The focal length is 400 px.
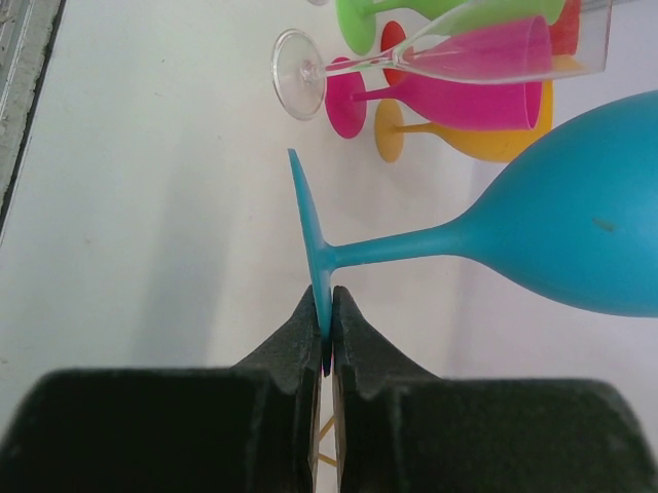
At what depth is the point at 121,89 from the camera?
0.209 m

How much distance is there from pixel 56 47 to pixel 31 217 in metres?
0.079

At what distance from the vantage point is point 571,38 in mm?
220

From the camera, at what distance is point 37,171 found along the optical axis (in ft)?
0.594

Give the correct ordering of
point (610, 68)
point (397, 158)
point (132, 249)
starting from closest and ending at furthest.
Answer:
point (132, 249), point (397, 158), point (610, 68)

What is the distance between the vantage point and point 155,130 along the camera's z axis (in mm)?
227

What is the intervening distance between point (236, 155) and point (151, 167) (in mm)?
66

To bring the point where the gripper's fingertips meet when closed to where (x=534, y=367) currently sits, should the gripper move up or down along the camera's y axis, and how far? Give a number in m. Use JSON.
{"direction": "down", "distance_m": 0.194}

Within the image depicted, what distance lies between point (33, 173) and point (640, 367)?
0.787 m

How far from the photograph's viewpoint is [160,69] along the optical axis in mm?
226

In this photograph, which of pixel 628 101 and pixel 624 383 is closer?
pixel 628 101

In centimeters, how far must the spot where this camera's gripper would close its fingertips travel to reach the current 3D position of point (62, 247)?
13.6

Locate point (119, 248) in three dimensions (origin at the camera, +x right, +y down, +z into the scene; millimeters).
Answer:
(-115, 1, 216)

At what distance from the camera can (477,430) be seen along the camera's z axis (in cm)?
3.1

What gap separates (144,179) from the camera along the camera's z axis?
22.4 centimetres

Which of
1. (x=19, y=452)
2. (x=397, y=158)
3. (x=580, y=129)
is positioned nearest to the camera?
(x=19, y=452)

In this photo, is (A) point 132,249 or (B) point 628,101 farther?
(A) point 132,249

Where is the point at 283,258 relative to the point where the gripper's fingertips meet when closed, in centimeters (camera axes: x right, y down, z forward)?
(-3.8, -0.7, 18.1)

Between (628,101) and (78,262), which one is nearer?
(628,101)

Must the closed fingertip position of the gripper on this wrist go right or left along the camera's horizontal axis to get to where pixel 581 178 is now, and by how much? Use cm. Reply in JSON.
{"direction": "right", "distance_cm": 7.4}

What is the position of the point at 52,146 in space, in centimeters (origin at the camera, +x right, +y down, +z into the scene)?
(-13.0, -4.7, 18.5)

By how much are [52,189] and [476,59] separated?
25.0 cm

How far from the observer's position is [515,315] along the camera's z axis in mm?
725

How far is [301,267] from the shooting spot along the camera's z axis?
352 mm

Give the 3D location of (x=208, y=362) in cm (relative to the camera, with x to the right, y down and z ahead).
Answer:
(-8.5, 7.9, 27.3)

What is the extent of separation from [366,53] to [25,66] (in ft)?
1.021

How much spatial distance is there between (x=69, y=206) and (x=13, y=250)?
3.0 cm
